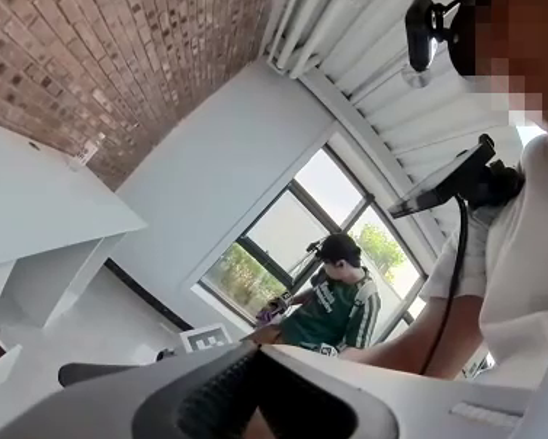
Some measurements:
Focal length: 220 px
In this image, the depth of the surface at (199, 54) is roughly 1.36 m.
The surface at (401, 173) sits 2.58 m from the camera.
The surface at (207, 233) has a depth from the camera of 2.10 m.
